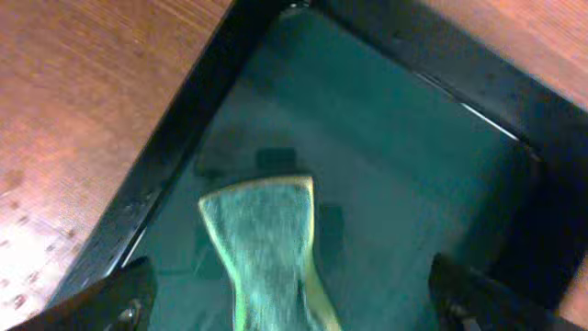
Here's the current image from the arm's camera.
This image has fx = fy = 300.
farther of pixel <155, 237> and the sponge at <262, 240>: Pixel <155, 237>.
line length pixel <544, 214> to the sponge at <262, 240>: 15.0 centimetres.
direct distance pixel <387, 234>–pixel <225, 313>: 9.6 centimetres.
pixel <539, 17> camera depth: 17.5 centimetres.
pixel <539, 17> to pixel <524, 31> dist: 1.3 centimetres.
depth of pixel <387, 234>: 16.3 centimetres.
distance camera to pixel <225, 313>: 15.6 centimetres.
pixel <524, 31> range from camera: 17.4 centimetres.
